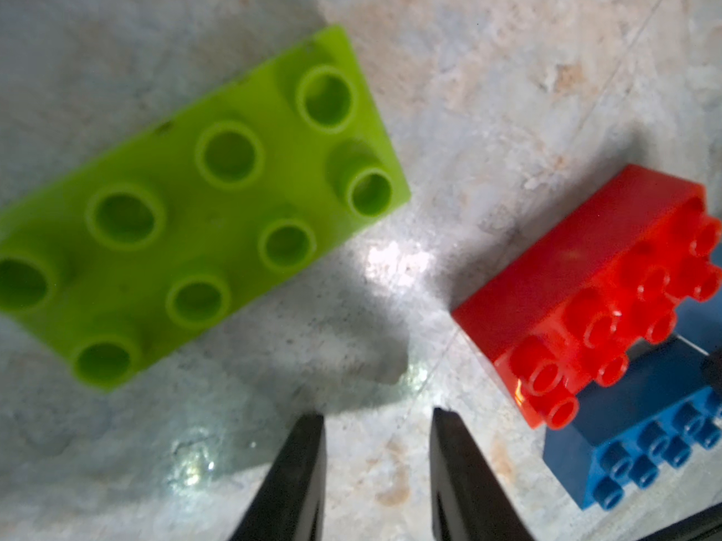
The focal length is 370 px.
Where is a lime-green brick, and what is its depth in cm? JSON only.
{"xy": [144, 247], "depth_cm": 5.6}
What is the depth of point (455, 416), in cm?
8.7
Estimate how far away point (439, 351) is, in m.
0.102
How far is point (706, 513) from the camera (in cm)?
24.3
